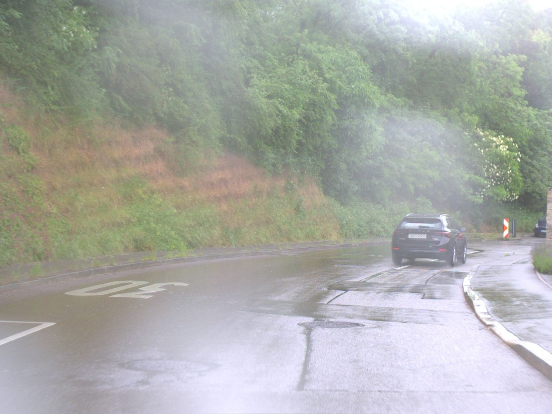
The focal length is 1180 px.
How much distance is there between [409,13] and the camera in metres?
58.7

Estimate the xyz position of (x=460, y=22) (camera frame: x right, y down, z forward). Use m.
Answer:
(10.34, -10.30, 66.26)

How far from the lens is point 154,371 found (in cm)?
1015

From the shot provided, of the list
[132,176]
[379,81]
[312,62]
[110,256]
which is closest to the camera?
[110,256]

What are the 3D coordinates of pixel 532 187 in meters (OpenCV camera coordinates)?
(16.27, -1.21, 74.90)

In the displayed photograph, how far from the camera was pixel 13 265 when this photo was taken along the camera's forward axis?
72.6 feet

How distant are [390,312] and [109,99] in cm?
1683

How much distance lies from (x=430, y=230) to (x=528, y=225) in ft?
143

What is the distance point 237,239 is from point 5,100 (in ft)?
42.9

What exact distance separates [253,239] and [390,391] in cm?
3049

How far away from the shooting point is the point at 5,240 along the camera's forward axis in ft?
73.0

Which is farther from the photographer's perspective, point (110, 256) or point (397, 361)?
point (110, 256)

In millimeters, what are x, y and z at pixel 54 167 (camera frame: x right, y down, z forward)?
(-5174, -914, 27678)

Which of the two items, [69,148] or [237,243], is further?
[237,243]

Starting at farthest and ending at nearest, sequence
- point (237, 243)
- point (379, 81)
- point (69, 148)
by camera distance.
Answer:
1. point (379, 81)
2. point (237, 243)
3. point (69, 148)

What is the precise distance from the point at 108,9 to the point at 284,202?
37.4 feet

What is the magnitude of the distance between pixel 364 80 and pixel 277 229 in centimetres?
1268

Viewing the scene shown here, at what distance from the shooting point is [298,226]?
45.0 meters

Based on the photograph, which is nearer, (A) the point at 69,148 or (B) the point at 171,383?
(B) the point at 171,383

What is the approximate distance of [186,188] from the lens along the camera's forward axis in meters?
36.5

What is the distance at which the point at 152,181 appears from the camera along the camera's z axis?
111 feet

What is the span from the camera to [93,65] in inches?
1307

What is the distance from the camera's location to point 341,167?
53.1 metres
